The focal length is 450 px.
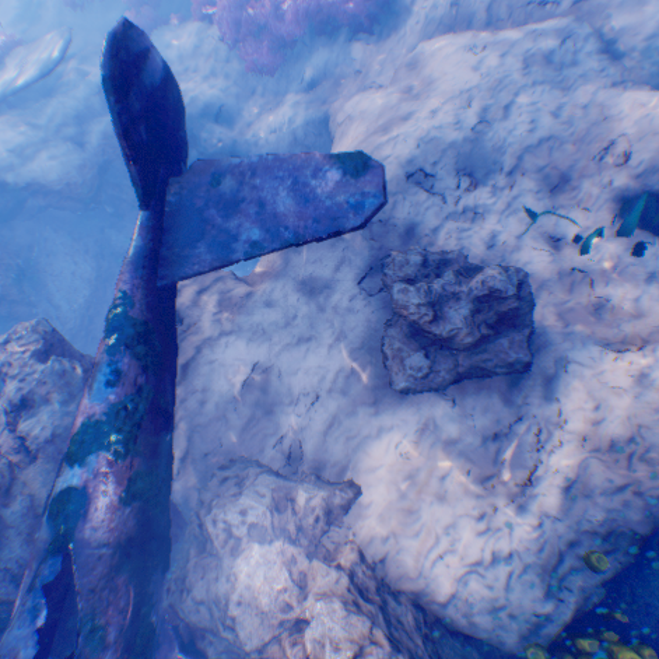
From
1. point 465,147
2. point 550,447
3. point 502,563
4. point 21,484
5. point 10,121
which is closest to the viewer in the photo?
point 502,563

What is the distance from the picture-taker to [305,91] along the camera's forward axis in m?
10.2

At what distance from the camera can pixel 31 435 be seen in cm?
515

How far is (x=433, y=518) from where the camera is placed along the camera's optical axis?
14.2ft

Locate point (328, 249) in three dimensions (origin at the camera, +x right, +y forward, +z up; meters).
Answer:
(-0.04, 5.76, 1.06)

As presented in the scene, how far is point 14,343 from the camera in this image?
5.77 metres

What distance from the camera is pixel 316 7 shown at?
31.7 feet

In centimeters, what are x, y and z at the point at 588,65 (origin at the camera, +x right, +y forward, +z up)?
(374, 650, 387)

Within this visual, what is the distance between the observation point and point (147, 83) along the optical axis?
181 inches

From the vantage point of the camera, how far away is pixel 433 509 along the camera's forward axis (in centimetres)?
435

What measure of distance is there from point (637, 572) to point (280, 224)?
4.59 metres

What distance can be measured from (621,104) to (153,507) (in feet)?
24.3

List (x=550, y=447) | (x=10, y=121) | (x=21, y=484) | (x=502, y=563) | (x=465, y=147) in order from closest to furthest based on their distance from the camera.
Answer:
1. (x=502, y=563)
2. (x=550, y=447)
3. (x=21, y=484)
4. (x=465, y=147)
5. (x=10, y=121)

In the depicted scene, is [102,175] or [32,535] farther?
[102,175]

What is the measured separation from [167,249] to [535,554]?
448cm

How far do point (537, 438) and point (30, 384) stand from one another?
18.8ft

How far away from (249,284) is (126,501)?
3.27 metres

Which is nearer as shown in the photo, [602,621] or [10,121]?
[602,621]

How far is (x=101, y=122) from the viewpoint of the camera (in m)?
11.2

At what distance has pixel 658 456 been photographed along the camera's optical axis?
4.06 meters

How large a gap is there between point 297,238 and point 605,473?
341 centimetres

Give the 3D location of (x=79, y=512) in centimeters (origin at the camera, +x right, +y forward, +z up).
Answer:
(-212, 377, -153)
